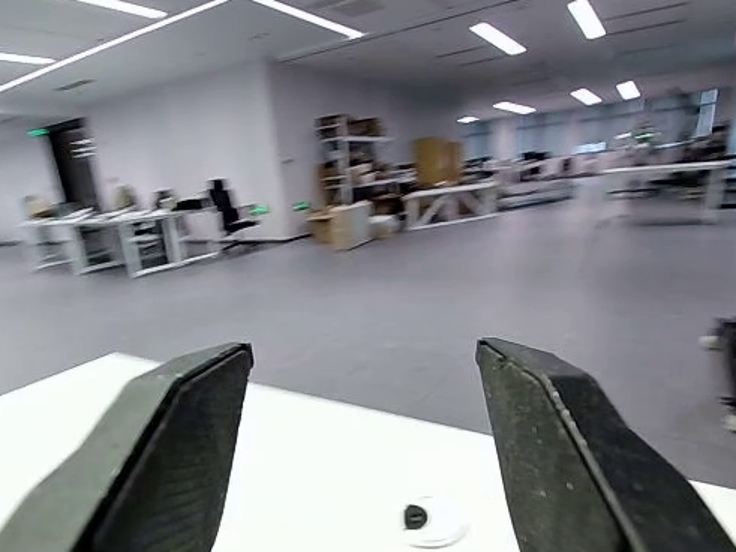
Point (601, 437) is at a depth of 60 mm.
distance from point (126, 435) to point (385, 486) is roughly 379 mm
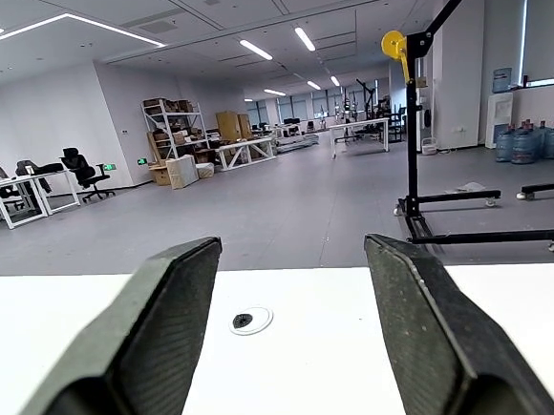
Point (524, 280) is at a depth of 355 mm.
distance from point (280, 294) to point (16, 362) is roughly 363 mm
